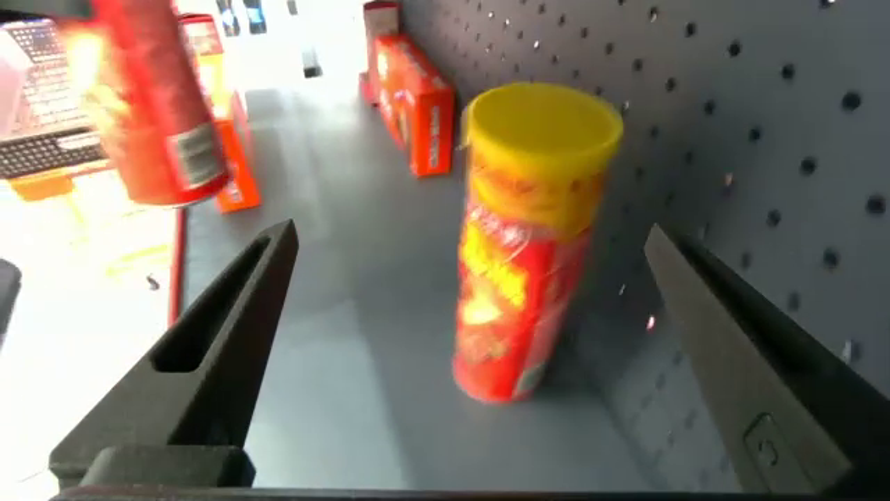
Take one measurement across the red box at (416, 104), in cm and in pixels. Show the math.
True size ~ 15.2 cm
Edges: (413, 45), (420, 176)
Size in pixels = sqrt((420 - 413)**2 + (176 - 45)**2) = 131 px
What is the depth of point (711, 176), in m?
0.21
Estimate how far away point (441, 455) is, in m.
0.32
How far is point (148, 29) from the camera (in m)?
0.23
